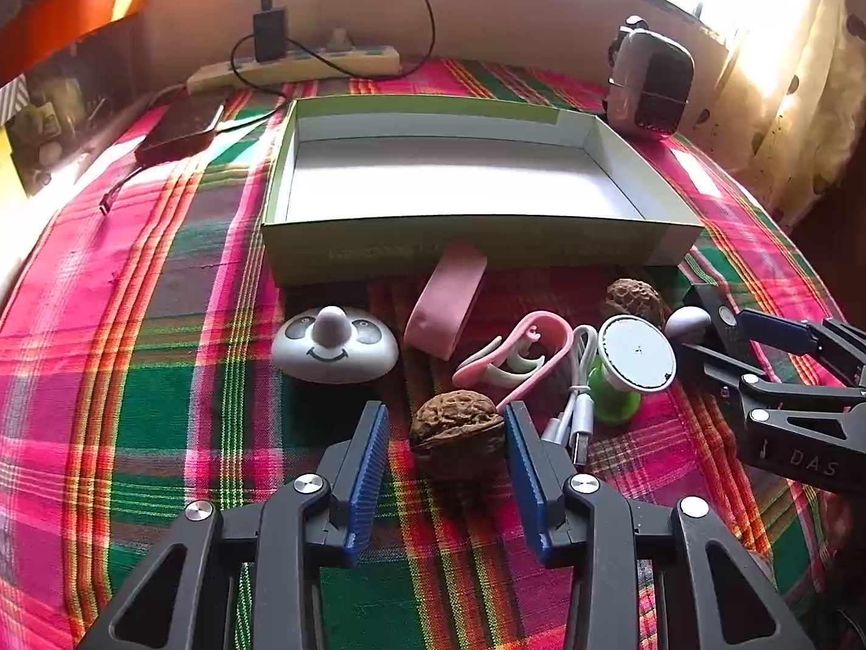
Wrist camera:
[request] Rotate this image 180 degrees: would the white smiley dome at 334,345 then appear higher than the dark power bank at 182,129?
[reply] Yes.
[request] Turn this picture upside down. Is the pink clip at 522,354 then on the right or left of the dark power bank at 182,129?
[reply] Left.
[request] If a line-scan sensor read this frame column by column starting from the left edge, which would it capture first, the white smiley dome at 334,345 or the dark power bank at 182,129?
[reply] The dark power bank.
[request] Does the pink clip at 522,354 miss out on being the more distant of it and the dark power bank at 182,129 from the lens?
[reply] Yes.
